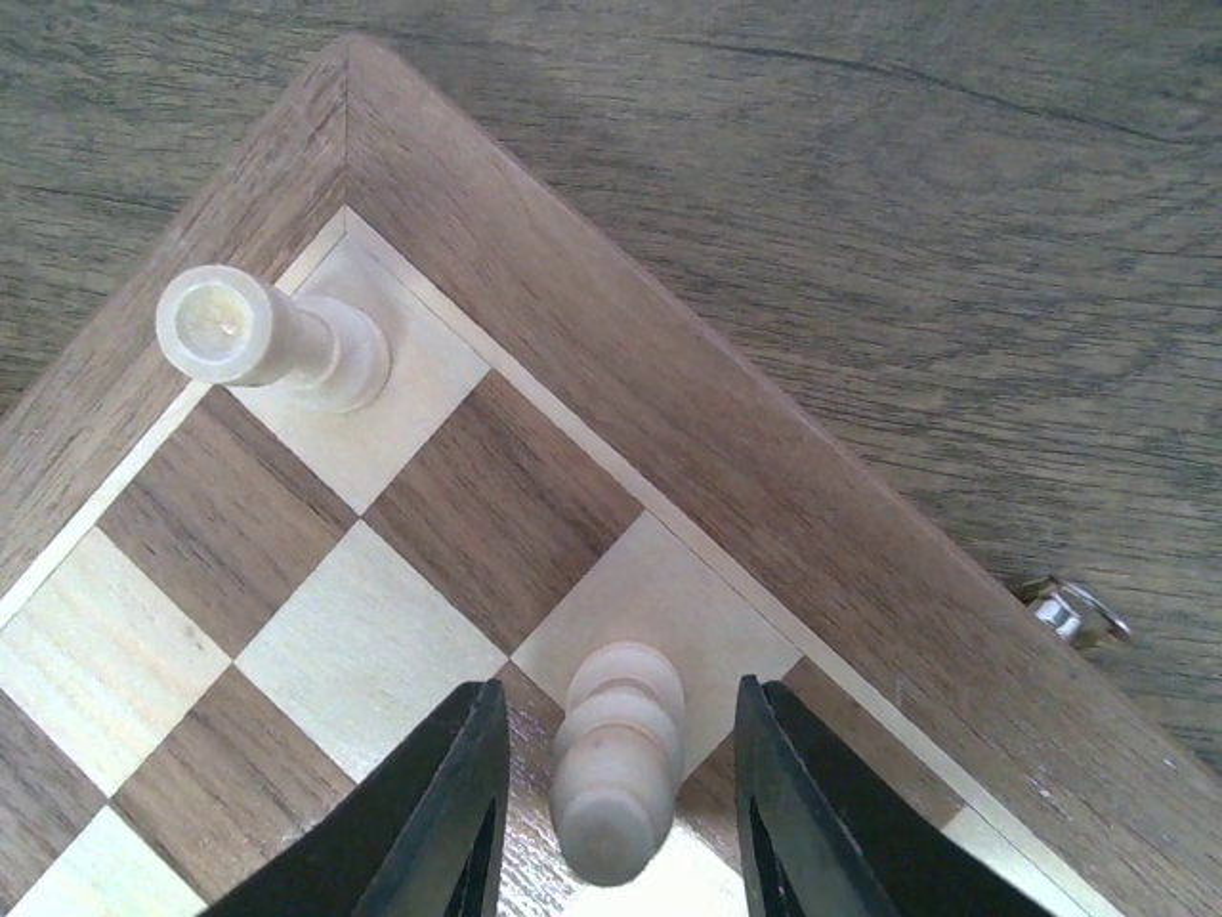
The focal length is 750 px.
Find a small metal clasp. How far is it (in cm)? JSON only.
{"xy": [1083, 621], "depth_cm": 11.2}
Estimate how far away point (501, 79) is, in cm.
13.6
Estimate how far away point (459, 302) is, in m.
0.111
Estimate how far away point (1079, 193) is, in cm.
12.7
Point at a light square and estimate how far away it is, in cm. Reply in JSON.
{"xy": [367, 648], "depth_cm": 11.1}
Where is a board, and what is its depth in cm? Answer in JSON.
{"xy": [252, 581], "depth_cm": 11.3}
